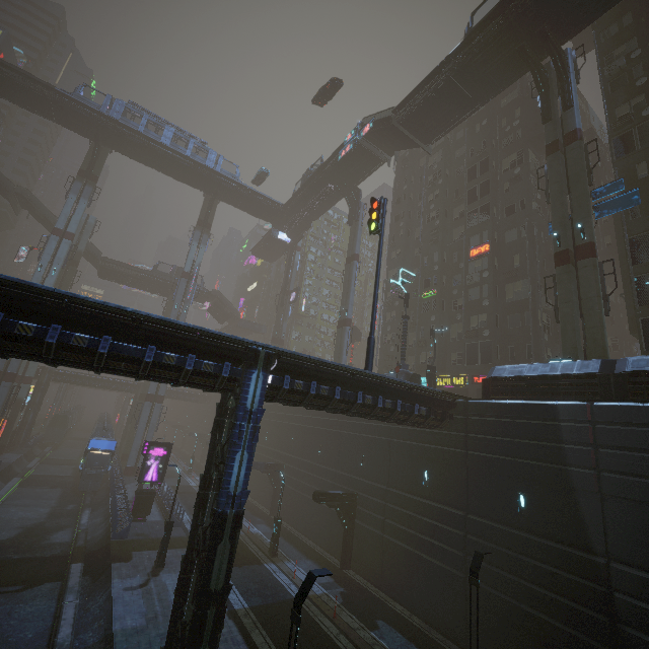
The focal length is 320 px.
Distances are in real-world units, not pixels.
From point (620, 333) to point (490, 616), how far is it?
39.6 meters

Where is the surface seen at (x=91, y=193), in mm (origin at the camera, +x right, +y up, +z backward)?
(-31220, 17617, -43531)

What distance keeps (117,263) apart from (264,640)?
56.6 m

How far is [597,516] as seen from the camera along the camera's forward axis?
13.1 metres

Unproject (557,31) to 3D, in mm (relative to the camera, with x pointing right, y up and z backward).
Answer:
(16607, 20877, -23156)

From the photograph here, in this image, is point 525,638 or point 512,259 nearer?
point 525,638

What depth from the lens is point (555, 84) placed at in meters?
25.3

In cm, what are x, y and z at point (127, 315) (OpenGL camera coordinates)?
(-694, 30, -1142)

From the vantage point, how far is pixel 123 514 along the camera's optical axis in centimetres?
2539

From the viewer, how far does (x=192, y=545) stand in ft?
43.0

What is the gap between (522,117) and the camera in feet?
115

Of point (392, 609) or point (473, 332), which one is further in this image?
point (473, 332)

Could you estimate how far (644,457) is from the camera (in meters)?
12.3

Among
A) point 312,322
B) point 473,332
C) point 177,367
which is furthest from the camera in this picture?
point 312,322

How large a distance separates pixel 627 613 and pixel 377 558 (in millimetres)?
13278

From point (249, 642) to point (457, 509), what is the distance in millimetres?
11954

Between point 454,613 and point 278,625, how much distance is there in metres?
8.94

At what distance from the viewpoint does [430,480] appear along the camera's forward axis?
19.8 metres

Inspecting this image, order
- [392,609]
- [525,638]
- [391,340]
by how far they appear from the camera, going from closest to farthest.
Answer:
[525,638] → [392,609] → [391,340]

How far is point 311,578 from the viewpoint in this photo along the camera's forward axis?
8.53 m

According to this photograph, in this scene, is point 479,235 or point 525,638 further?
point 479,235

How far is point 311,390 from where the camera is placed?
14.3 m

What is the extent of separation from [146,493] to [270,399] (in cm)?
2051
